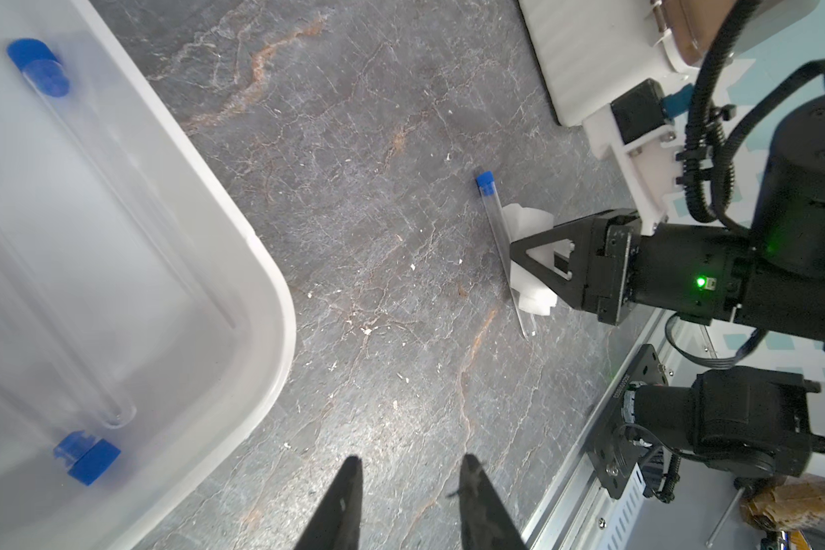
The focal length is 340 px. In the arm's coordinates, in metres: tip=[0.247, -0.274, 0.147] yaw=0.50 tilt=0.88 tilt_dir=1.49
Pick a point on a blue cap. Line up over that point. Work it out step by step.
Blue cap: pixel (31, 55)
Going straight down, the gripper lands at: (286, 421)
Gap right in the picture ≈ -0.132 m
Gap up in the picture ≈ 0.159 m
Picture right, in the arm's axes = (cos(yaw), sin(yaw)) = (cos(0.50), sin(0.50)) = (0.878, 0.479)
Picture up, in the arm's axes = (-sin(yaw), cos(yaw)) = (-0.479, 0.878)
Move = gap right × picture right + gap up × picture up = -0.132 × (0.878, 0.479) + 0.159 × (-0.479, 0.878) = (-0.192, 0.076) m
New position = tip + move = (0.247, -0.274) + (-0.192, 0.076) = (0.055, -0.198) m
Length of the move = √((-0.192)² + 0.076²) = 0.206 m
Lined up before moving (within 0.02 m)? 0.206 ≥ 0.02, so no
